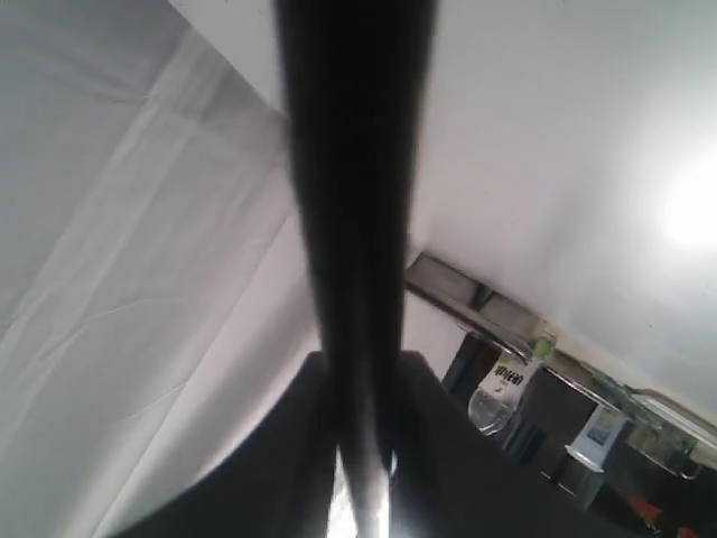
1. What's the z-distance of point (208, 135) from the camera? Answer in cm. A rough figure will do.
55 centimeters
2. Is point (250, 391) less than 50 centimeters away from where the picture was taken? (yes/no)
no
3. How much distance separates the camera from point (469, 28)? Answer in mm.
178 millimeters
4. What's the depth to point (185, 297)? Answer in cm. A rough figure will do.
64 centimeters
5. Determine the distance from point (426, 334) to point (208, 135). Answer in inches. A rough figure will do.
36 inches
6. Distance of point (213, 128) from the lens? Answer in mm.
554 millimeters
